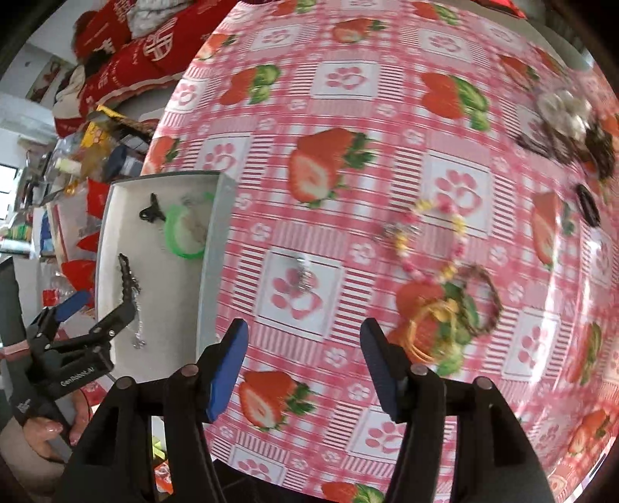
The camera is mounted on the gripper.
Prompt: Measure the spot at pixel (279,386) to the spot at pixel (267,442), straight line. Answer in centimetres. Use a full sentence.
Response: distance from the spot at pixel (279,386) to the spot at pixel (267,442) is roughly 8.6 cm

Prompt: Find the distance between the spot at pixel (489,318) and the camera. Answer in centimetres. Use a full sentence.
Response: By my estimate, the spot at pixel (489,318) is 16.3 cm from the camera.

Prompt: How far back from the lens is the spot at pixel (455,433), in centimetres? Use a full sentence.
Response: Looking through the camera, the spot at pixel (455,433) is about 16.0 cm away.

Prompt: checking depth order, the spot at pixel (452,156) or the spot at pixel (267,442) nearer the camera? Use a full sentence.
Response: Of the spot at pixel (452,156) and the spot at pixel (267,442), the shallower in depth is the spot at pixel (452,156).

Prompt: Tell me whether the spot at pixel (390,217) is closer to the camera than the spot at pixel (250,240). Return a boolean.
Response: true

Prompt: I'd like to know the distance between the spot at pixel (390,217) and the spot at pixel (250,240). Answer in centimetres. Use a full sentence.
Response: The actual distance between the spot at pixel (390,217) and the spot at pixel (250,240) is close to 13.4 cm.

